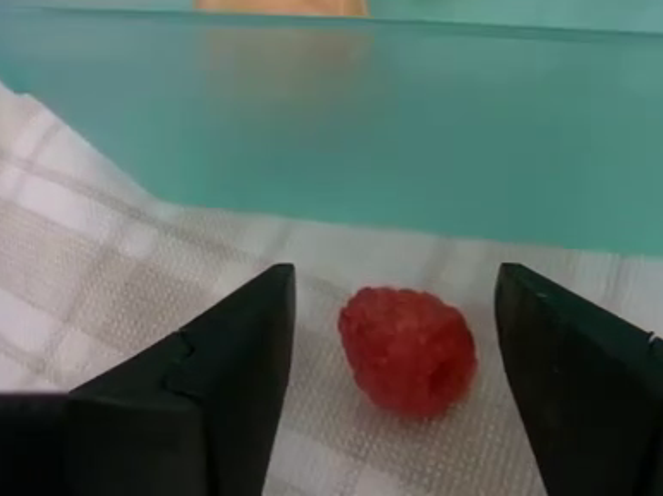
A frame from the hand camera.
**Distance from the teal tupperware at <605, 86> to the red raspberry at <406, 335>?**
Approximately 5.5 centimeters

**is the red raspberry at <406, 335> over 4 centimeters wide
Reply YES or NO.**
NO

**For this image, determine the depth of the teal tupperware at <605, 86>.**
Approximately 7.4 centimeters

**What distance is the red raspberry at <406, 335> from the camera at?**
Approximately 10.3 centimeters

